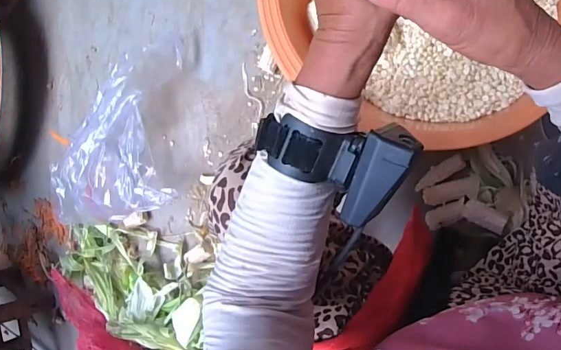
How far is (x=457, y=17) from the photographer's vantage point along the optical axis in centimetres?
18.5

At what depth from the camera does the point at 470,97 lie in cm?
55.6

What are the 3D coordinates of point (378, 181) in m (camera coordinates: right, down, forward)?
(0.060, 0.005, 0.259)

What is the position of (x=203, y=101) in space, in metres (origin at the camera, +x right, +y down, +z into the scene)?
(-0.158, -0.140, 0.842)

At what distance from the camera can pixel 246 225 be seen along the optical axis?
28.3 cm

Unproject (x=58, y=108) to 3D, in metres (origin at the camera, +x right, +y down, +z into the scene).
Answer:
(-0.604, -0.132, 1.014)

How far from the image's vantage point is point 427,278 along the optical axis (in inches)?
19.38

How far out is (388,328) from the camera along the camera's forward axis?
37.6 centimetres

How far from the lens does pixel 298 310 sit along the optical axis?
0.302 meters

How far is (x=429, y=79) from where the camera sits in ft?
1.909

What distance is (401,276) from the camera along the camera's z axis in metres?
0.419

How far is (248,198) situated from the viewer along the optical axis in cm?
28.2
